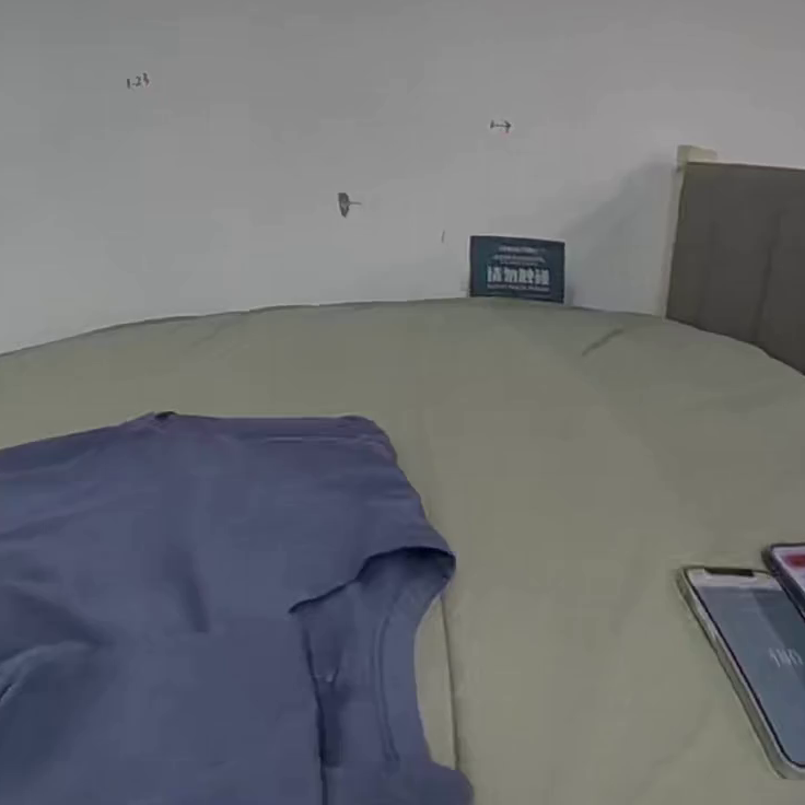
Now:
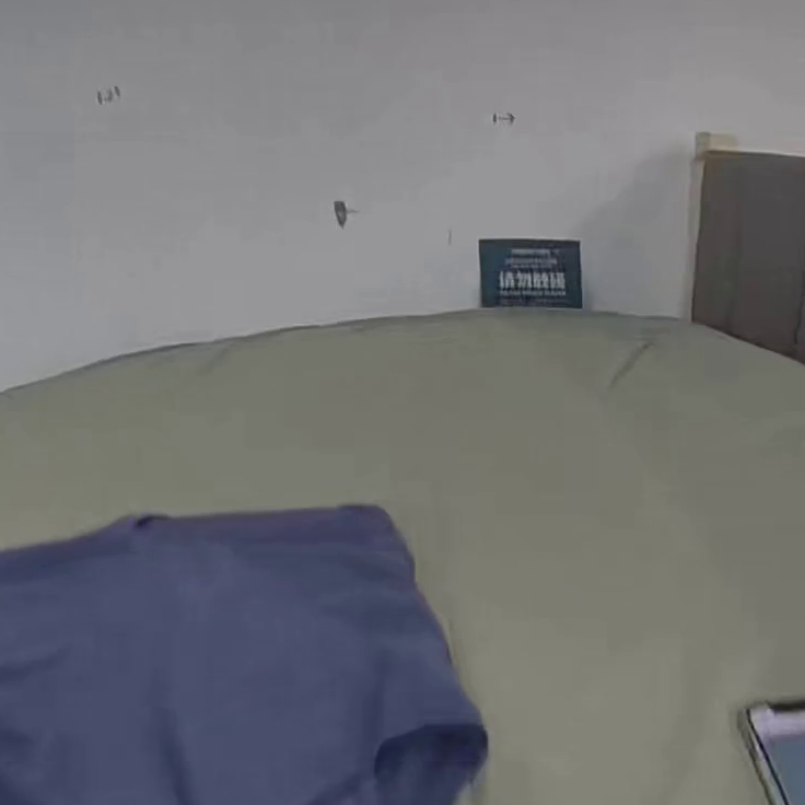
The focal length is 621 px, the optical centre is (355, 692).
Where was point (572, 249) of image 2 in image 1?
[557, 250]
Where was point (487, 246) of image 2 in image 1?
[477, 242]
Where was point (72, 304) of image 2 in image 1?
[87, 273]
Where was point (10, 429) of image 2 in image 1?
[25, 375]
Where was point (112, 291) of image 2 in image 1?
[125, 262]
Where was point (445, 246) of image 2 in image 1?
[438, 241]
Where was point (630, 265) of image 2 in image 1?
[612, 266]
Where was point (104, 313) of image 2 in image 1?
[116, 283]
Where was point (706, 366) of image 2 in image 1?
[669, 346]
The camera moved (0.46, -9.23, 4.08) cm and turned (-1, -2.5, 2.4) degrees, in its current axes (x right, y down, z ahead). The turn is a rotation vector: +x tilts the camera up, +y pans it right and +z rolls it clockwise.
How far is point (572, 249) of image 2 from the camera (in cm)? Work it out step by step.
Match in image 1: (557, 250)
Lens distortion: too large to triangulate
Estimated depth ≈ 83.1 cm
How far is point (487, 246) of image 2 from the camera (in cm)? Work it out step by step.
Match in image 1: (477, 242)
Lens distortion: too large to triangulate
Estimated depth ≈ 83.6 cm
